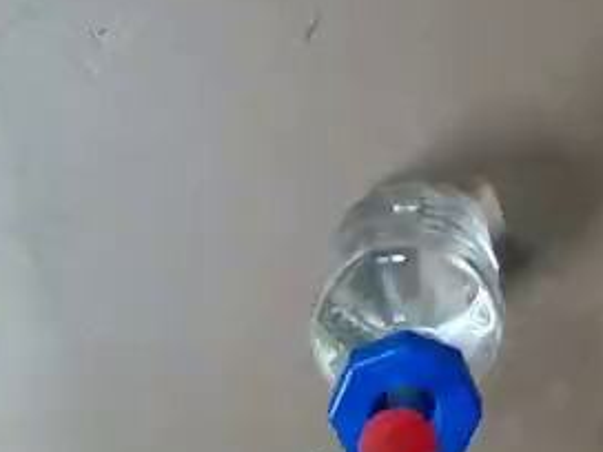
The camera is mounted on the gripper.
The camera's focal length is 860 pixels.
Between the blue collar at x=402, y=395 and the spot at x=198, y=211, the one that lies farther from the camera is the spot at x=198, y=211.
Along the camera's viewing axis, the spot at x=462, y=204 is 27.8 cm out.
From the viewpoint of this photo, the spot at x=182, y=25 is 28.1 cm away.
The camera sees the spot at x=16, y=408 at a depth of 34.0 cm.
